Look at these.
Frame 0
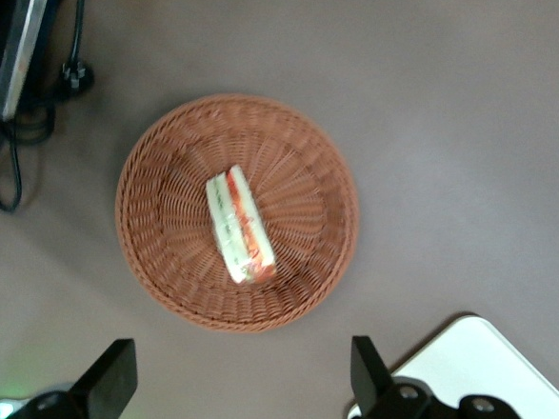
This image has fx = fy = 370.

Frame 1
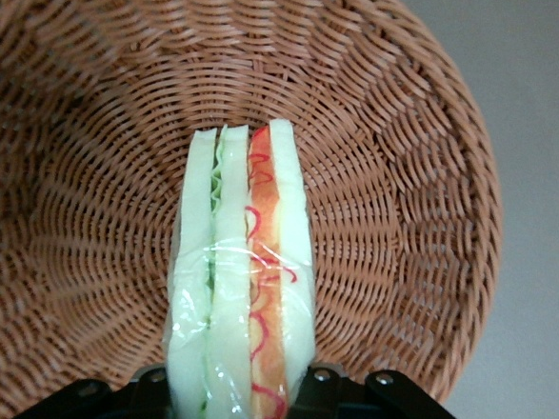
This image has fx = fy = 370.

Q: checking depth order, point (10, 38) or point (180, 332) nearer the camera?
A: Checking point (10, 38) against point (180, 332), the one with less depth is point (180, 332).
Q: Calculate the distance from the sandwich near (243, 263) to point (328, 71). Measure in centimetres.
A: distance from the sandwich near (243, 263) to point (328, 71) is roughly 13.4 centimetres
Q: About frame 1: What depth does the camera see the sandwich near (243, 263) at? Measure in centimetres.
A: The sandwich near (243, 263) appears at a camera distance of 12.1 centimetres.
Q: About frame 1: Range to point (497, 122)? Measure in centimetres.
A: Point (497, 122) is at a depth of 23.9 centimetres.
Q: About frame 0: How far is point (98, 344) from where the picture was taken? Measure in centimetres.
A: From the look of it, point (98, 344) is 55.3 centimetres from the camera.
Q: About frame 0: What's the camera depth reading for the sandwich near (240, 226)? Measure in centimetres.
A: The depth at the sandwich near (240, 226) is 40.7 centimetres.
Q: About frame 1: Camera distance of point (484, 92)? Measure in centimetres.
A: Seen from the camera, point (484, 92) lies at a depth of 23.6 centimetres.
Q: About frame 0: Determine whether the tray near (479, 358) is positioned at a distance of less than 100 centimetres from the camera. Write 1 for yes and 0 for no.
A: 1
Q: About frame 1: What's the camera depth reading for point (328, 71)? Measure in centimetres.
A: From the lens, point (328, 71) is about 20.7 centimetres away.
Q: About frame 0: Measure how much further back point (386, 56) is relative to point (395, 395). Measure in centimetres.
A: The additional distance from the camera to point (386, 56), beyond point (395, 395), is 35.5 centimetres.
